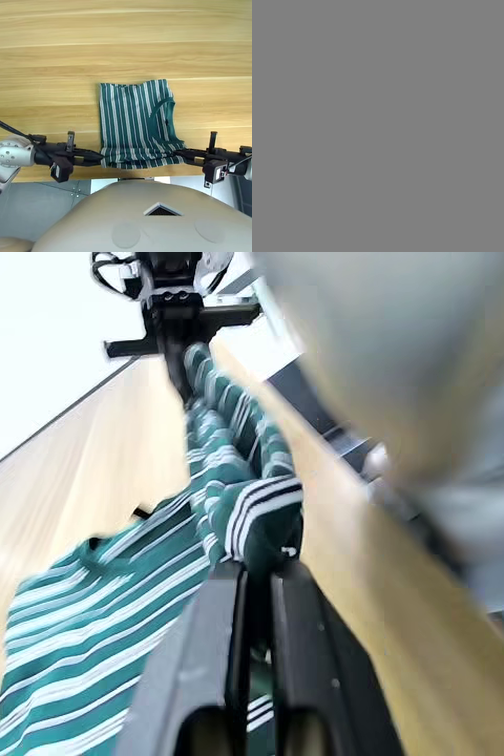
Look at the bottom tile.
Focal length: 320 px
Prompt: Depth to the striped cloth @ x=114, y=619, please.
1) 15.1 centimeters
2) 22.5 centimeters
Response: 2

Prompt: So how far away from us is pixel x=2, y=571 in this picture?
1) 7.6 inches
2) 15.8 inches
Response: 2

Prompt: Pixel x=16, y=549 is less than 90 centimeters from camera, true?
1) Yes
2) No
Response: 1

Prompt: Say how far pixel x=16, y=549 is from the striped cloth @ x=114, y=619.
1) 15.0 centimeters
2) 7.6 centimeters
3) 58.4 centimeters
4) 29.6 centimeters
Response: 4

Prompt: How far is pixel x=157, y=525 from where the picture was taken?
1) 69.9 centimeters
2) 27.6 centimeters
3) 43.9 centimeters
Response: 2

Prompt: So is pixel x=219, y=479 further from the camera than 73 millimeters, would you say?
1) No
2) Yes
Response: 2

